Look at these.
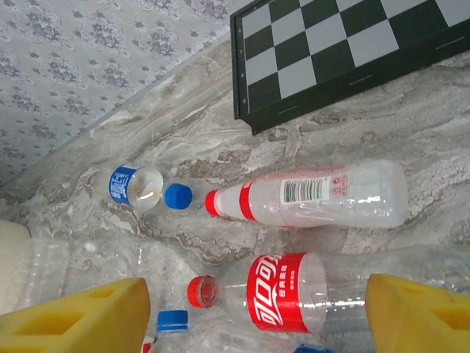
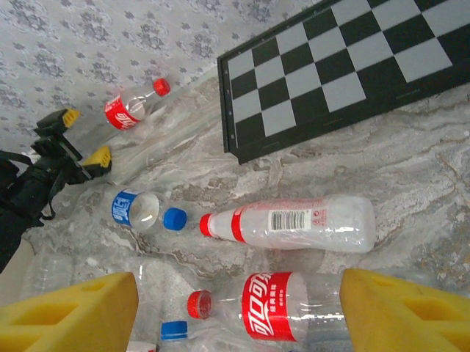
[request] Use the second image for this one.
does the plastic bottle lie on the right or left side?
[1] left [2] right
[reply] [2]
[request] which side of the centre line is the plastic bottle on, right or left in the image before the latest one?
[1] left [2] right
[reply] [2]
